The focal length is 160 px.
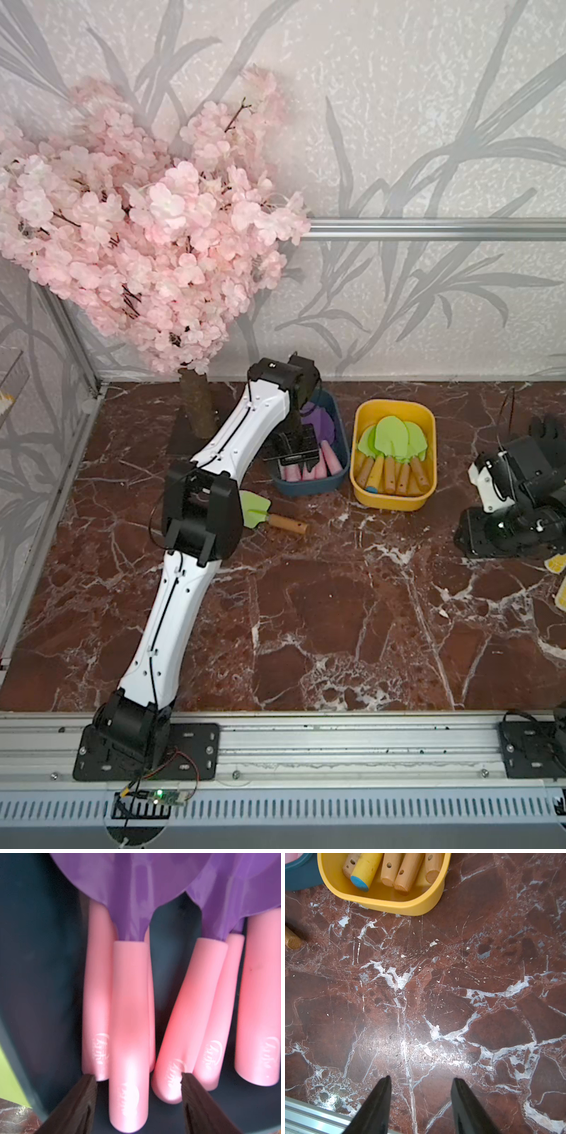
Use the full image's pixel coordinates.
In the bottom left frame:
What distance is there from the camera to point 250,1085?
0.374ft

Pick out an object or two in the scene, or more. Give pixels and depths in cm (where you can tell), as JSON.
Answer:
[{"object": "purple shovels", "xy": [132, 885], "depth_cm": 7.1}, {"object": "blue box", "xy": [11, 974]}]

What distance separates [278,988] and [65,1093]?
0.14 m

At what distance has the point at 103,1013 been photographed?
8.4 centimetres

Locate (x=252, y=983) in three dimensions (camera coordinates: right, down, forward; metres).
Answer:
(0.068, -0.006, 0.098)

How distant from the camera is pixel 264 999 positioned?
0.10 m

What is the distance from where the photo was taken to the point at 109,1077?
93 mm

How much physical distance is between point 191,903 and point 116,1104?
0.388 feet

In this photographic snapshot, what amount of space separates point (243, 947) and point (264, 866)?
3.9 cm

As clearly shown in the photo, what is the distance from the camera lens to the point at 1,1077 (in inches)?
5.64

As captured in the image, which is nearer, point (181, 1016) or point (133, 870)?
point (133, 870)

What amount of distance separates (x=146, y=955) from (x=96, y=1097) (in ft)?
0.29

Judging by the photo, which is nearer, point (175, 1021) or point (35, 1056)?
point (35, 1056)

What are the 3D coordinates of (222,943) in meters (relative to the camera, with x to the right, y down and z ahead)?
(0.045, -0.026, 0.087)

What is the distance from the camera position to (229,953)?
9.5cm

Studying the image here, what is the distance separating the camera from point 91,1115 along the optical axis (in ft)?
0.29

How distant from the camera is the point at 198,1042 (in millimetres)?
100
